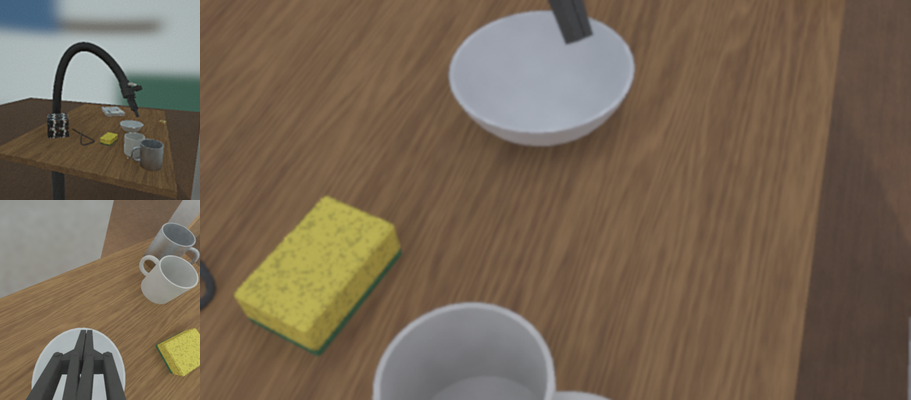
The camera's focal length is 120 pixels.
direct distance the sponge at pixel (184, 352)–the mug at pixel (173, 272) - 185 millimetres
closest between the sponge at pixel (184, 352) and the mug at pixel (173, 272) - the sponge
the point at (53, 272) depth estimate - 706 millimetres
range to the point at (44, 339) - 218 millimetres
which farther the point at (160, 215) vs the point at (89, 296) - the point at (160, 215)
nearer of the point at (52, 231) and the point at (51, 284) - the point at (51, 284)
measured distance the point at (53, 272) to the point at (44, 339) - 577 millimetres
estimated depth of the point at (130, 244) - 1708 millimetres
